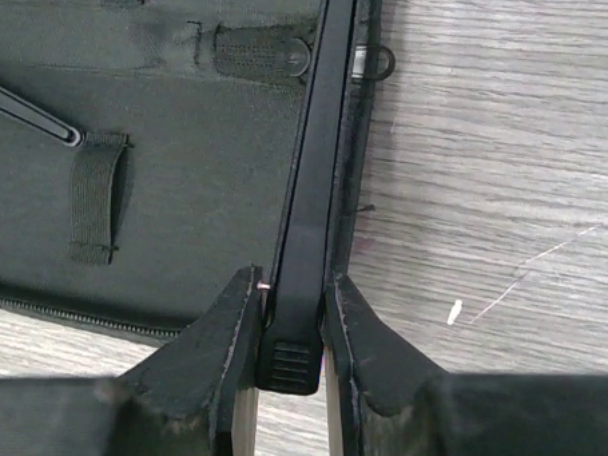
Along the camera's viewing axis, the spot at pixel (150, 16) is 18 cm out.
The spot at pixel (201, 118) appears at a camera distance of 19 cm.
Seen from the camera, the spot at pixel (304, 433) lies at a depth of 20 cm.
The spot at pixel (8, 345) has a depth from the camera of 24 cm.
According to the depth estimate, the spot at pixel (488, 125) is 17 cm from the camera.
